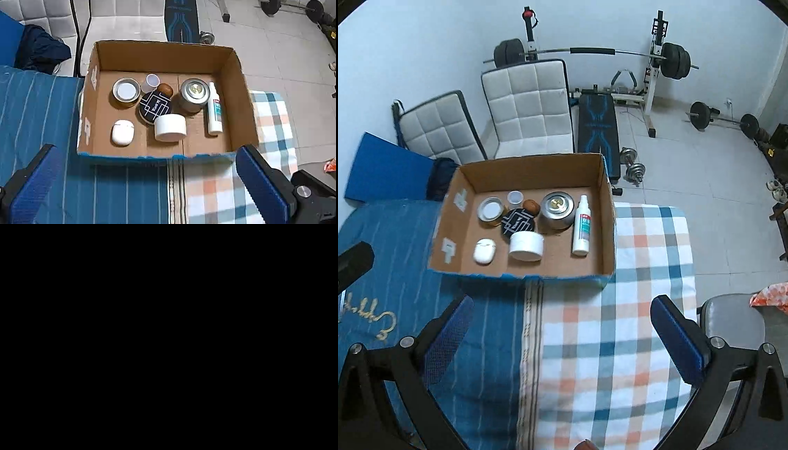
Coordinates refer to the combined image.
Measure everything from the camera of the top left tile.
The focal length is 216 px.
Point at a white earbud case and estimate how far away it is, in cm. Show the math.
Location: (122, 133)
Edge pixels: (120, 146), (124, 120)
Span in pixels = √((124 − 120)² + (146 − 120)²) = 26 px
Actual span ≈ 5.6 cm
Depth = focal length × actual span / span in pixels = 216 × 5.6 / 26 = 46.5 cm
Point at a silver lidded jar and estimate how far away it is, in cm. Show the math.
Location: (127, 92)
Edge pixels: (117, 100), (136, 81)
Span in pixels = √((136 − 117)² + (100 − 81)²) = 27 px
Actual span ≈ 6.3 cm
Depth = focal length × actual span / span in pixels = 216 × 6.3 / 27 = 50.4 cm
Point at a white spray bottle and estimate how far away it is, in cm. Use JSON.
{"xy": [215, 113], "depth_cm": 45.4}
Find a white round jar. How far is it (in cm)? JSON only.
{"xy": [170, 127], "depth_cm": 41.0}
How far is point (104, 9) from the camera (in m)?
1.054
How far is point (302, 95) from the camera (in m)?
1.414
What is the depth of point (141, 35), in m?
1.030
